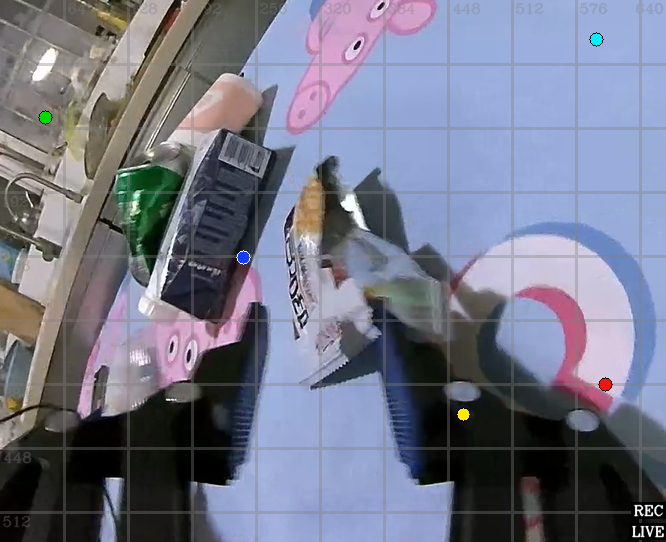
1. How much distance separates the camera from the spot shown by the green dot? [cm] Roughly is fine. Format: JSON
{"answer_cm": 116}
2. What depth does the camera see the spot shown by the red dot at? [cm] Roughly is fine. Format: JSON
{"answer_cm": 8}
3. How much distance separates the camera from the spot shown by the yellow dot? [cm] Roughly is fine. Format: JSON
{"answer_cm": 7}
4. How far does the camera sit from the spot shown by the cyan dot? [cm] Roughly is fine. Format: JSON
{"answer_cm": 10}
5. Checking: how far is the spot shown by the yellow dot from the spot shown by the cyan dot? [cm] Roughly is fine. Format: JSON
{"answer_cm": 12}
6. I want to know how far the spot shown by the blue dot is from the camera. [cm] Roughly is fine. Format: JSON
{"answer_cm": 26}
